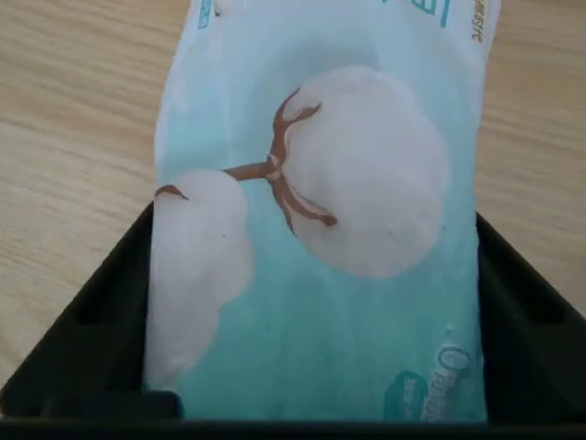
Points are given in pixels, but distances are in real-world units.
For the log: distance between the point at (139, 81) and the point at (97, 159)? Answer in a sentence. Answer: From the point at (139, 81) to the point at (97, 159) it is 4.6 cm.
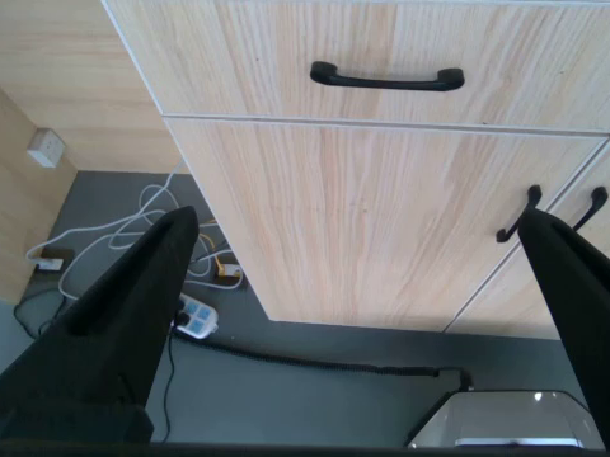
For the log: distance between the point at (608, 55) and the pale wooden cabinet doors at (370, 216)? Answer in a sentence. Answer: From the point at (608, 55) to the pale wooden cabinet doors at (370, 216) it is 31.0 cm.
